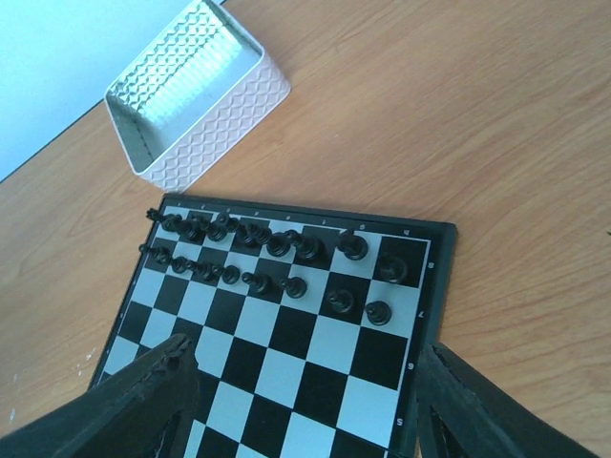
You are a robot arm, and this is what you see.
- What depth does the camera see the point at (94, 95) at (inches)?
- about 22.6 inches
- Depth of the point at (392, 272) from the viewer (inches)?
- about 9.1 inches
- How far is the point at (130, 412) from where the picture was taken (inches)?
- about 2.4 inches
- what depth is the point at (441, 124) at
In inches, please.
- about 11.3 inches
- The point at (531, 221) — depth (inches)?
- about 9.3 inches
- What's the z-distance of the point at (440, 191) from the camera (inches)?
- about 10.6 inches
